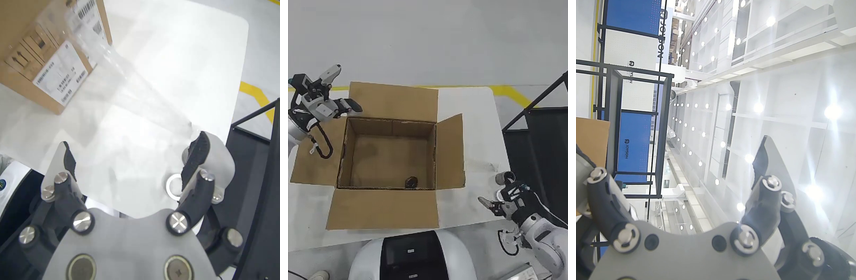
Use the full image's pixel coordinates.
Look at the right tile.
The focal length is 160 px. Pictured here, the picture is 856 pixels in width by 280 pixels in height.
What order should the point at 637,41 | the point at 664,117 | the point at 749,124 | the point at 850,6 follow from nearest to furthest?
1. the point at 664,117
2. the point at 637,41
3. the point at 850,6
4. the point at 749,124

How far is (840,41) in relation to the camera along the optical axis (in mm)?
3989

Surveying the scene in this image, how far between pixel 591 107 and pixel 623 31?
4.735 ft

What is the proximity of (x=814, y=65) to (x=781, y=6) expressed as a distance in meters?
1.600

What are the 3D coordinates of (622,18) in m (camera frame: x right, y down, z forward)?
(-1.551, -2.079, 2.285)

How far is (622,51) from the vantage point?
8.021 feet

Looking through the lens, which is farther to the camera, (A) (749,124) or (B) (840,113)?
(A) (749,124)

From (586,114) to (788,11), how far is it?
4.753 m

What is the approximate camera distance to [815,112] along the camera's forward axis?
402.9cm

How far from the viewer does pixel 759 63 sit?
4.307 m

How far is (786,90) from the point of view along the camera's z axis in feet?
14.663

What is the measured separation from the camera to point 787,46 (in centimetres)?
399.0

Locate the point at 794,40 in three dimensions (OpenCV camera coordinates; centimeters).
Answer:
(187.8, -239.2, 393.5)

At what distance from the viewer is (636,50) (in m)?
2.539

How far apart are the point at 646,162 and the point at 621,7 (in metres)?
2.847

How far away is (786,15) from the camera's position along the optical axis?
3.679m

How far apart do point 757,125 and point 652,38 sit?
345.5cm

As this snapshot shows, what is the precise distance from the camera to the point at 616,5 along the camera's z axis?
2.179 metres

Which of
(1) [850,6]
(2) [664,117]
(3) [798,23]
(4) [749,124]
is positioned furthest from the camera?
(4) [749,124]

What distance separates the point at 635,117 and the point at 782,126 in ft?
11.815

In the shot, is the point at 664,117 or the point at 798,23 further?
the point at 798,23

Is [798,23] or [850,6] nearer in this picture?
[850,6]

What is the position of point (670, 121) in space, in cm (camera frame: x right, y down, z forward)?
(-200.2, -83.6, 692.6)
